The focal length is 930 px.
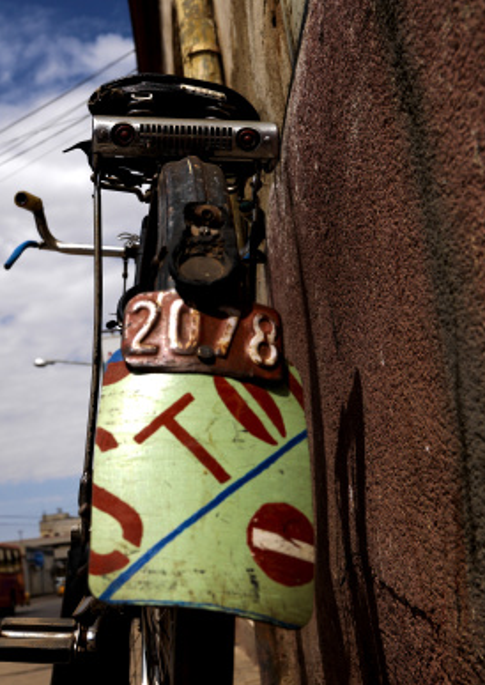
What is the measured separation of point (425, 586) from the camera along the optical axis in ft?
6.86

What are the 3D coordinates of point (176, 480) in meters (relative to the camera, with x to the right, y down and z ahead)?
(-0.11, 0.23, 1.56)

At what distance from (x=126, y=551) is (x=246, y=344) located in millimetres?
441

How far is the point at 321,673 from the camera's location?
3.53 m

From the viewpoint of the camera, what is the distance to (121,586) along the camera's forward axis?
1487 millimetres

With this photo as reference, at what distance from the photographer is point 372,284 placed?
7.75ft

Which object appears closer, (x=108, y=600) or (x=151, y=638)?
(x=108, y=600)

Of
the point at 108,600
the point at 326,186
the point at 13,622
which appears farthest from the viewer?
the point at 326,186

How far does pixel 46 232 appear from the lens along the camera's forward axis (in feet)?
11.7

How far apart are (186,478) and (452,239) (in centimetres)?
65

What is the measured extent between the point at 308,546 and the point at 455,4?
932 millimetres

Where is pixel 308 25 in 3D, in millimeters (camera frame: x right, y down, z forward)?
(201, -979, 2975)

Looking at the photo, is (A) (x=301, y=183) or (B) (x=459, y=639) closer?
(B) (x=459, y=639)

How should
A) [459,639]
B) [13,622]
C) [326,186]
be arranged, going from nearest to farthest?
[459,639] < [13,622] < [326,186]

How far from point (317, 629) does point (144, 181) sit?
1815mm

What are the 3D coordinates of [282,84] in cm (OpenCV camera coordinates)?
(16, -109, 405)

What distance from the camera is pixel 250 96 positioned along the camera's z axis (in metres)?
5.42

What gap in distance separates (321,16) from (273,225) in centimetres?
159

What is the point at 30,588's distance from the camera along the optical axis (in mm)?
64627

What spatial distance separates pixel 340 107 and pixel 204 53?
13.5 ft

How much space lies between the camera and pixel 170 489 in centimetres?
155

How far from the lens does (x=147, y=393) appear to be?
1635 mm
